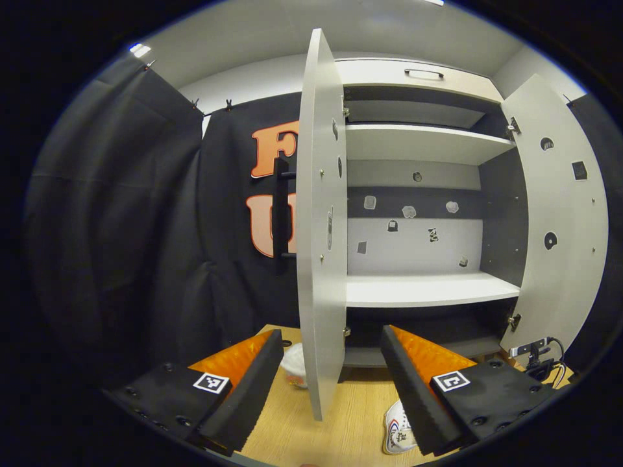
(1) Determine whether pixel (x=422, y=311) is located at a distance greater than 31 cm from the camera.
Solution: yes
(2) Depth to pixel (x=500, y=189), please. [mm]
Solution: 393 mm
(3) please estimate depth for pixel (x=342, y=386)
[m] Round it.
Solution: 0.42 m
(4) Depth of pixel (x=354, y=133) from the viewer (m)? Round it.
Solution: 0.45 m
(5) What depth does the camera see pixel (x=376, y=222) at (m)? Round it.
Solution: 0.62 m
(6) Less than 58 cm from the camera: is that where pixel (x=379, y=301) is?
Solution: yes
